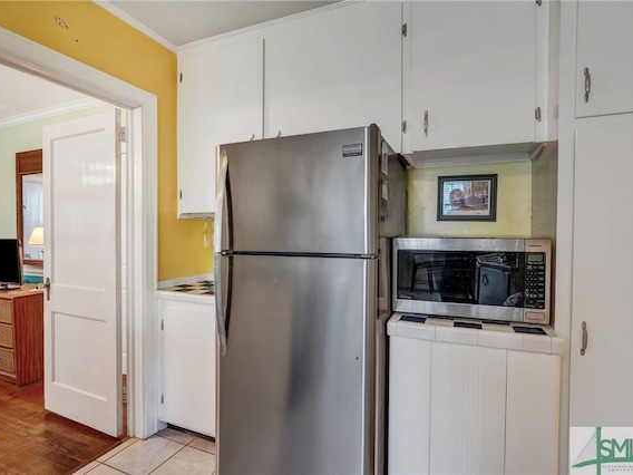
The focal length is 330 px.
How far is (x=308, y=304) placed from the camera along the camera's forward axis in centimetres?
126

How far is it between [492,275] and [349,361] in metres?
0.68

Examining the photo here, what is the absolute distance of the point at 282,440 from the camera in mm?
1307

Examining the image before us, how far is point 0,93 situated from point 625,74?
4.12m

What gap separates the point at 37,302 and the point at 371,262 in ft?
10.7

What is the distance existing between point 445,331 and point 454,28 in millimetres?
1301

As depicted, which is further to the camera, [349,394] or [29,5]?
[29,5]

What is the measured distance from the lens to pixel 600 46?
44.0 inches

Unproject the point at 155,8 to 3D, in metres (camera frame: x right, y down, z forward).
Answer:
(-0.85, -1.21, 1.77)

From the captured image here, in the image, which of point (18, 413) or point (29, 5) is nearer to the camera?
point (29, 5)

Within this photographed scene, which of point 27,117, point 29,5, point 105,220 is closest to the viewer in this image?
point 29,5

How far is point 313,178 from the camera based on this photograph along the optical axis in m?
1.25

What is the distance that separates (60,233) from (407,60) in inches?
94.3

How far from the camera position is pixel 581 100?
115cm

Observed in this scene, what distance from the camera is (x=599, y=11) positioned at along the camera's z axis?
1.11 m

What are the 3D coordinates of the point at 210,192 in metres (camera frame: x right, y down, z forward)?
(-0.66, -0.28, 2.05)

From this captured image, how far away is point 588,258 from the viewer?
1133 millimetres

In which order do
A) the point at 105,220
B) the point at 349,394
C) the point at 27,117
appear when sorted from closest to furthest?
the point at 349,394 → the point at 105,220 → the point at 27,117

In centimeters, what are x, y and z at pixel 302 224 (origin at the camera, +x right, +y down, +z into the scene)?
(-5, -5, 127)

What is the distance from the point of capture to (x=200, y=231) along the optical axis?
243cm

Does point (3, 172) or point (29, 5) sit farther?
point (3, 172)

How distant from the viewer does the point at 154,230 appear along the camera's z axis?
2.04 metres

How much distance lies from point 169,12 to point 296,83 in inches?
30.9
